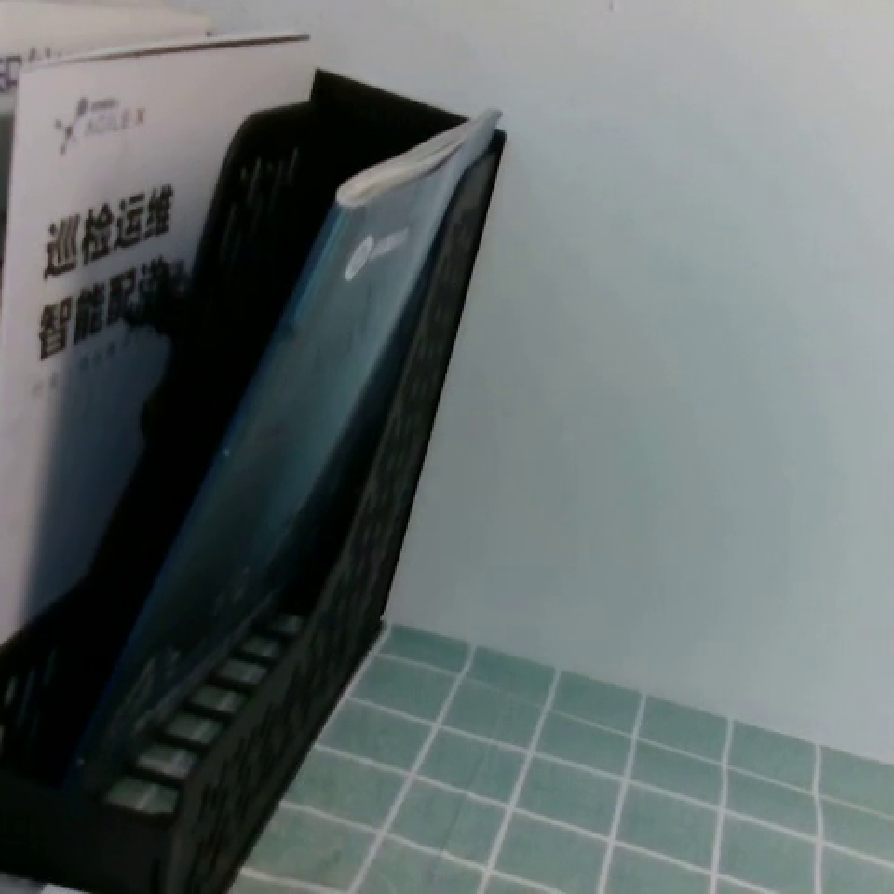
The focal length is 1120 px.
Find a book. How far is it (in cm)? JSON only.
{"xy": [267, 520], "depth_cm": 40.9}
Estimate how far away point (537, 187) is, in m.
0.505
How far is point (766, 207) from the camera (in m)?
0.493
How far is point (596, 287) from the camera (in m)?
0.519
